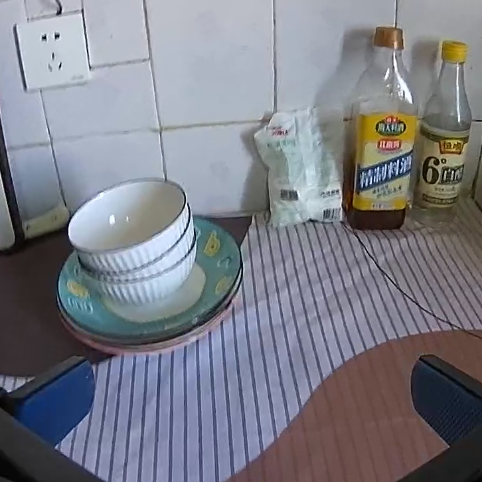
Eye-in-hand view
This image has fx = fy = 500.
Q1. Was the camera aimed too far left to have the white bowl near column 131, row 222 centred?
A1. No.

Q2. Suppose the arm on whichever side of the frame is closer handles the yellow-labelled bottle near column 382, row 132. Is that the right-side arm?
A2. Yes.

